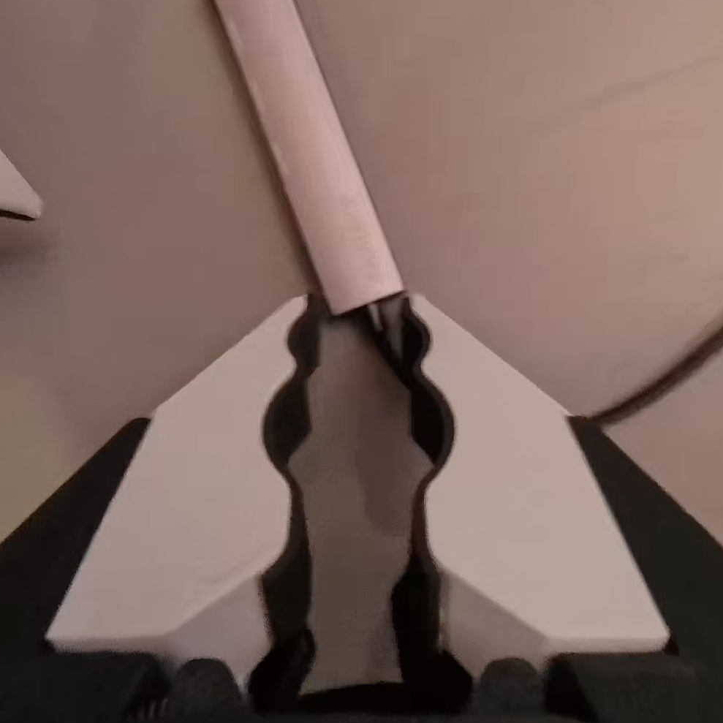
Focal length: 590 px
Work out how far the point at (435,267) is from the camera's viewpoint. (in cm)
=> 15.8 centimetres.
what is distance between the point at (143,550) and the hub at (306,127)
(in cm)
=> 12.2 centimetres.
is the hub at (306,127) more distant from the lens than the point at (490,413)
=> Yes.
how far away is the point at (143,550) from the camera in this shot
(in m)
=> 0.072 metres.
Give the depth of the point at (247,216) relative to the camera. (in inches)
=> 6.5 inches.
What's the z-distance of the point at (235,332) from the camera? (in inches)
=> 6.6 inches.
